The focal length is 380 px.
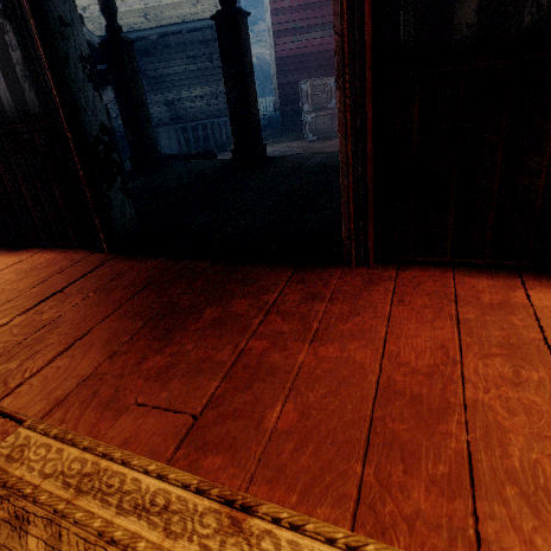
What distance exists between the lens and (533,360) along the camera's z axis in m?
1.21

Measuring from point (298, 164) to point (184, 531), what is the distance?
3.90 metres

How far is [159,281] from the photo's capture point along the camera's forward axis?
6.58ft

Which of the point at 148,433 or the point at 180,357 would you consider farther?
the point at 180,357

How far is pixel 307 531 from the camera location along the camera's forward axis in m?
0.82

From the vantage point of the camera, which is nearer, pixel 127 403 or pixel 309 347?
pixel 127 403

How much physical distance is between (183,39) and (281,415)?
13.2m

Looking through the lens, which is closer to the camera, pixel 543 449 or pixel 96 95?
pixel 543 449

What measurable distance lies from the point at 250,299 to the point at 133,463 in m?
0.87

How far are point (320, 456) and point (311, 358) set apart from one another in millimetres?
380

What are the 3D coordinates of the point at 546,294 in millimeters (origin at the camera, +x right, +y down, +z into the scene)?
(1040, 71, 1516)

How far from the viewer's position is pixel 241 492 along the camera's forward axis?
0.91 m

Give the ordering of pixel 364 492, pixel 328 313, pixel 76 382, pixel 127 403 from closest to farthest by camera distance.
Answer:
pixel 364 492 → pixel 127 403 → pixel 76 382 → pixel 328 313

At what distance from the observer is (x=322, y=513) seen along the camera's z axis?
867mm

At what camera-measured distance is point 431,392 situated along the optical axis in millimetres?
1141

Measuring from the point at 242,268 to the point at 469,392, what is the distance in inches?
48.2

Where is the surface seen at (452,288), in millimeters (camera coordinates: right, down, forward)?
(734, 53, 1627)

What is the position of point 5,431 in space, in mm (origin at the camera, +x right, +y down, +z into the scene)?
(-826, 477, 1139)

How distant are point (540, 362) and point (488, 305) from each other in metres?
0.33

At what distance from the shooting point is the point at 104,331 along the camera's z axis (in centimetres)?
163

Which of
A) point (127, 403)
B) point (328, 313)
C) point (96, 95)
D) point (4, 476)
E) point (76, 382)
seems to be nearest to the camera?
point (4, 476)

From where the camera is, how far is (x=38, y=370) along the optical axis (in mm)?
1433

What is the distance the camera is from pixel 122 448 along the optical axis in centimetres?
107
